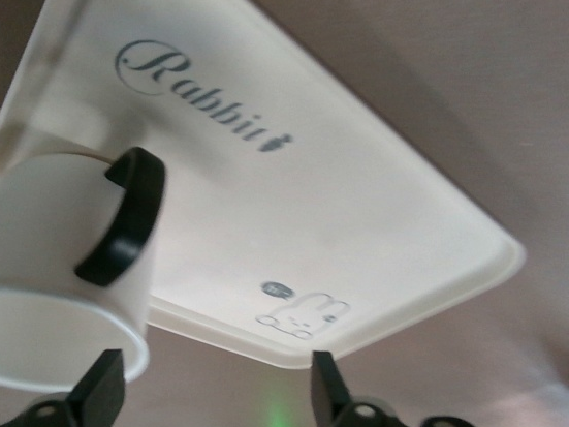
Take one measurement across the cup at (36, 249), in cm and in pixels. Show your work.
Real size ~ 11.6 cm
Edge pixels: (23, 389), (45, 157)
Size in the image = sqrt((45 - 23)**2 + (389 - 157)**2) = 233 px
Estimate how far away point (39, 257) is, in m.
0.153
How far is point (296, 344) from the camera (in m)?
0.364
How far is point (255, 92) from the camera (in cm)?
18.0
